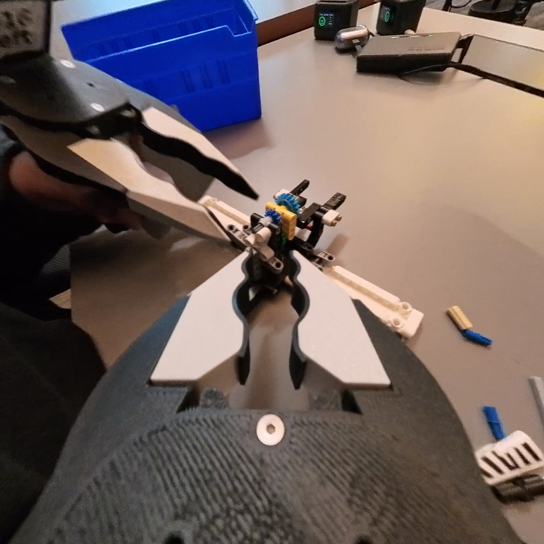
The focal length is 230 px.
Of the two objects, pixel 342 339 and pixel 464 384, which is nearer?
pixel 342 339

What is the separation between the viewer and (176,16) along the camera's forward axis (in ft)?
1.208

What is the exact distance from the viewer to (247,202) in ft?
0.840

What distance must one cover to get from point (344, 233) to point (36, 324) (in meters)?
0.262

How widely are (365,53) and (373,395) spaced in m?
0.489

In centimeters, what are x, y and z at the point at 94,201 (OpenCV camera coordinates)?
(-13.4, -5.3, 17.2)

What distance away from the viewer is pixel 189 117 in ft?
1.050

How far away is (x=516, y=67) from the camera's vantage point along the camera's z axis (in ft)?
1.062

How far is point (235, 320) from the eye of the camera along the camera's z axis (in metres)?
0.083

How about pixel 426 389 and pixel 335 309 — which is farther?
pixel 335 309

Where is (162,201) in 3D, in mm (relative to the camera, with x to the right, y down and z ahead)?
(-67, -44, 140)

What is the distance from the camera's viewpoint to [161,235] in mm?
179

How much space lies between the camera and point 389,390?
0.062 meters

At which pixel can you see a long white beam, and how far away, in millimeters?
[376,297], 176 millimeters

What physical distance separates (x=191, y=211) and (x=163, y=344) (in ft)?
0.318

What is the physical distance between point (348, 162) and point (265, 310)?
203mm

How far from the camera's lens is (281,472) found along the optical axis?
0.044m

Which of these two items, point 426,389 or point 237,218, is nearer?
point 426,389
